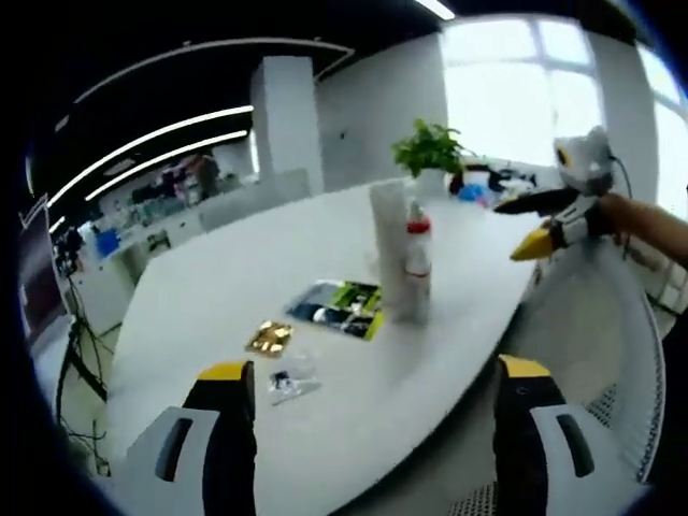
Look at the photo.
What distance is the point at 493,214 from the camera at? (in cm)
72.7 cm.
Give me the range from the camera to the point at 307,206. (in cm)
103.1 cm.
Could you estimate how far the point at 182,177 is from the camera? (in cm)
324.8 cm.
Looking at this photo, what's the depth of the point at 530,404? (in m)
0.059 m.
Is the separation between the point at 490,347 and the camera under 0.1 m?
No.
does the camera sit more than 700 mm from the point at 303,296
No.
